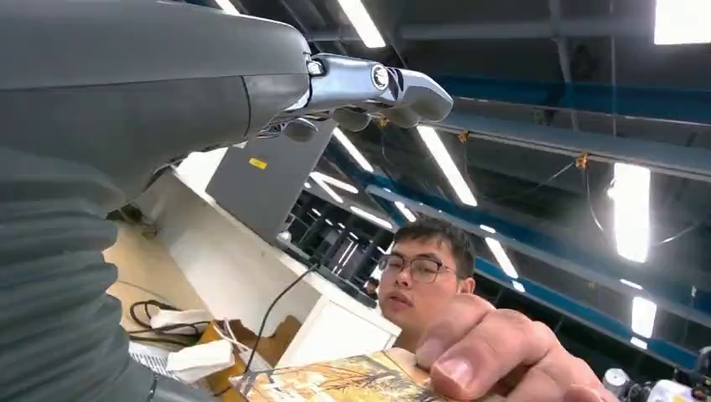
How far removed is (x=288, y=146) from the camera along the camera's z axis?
656 mm
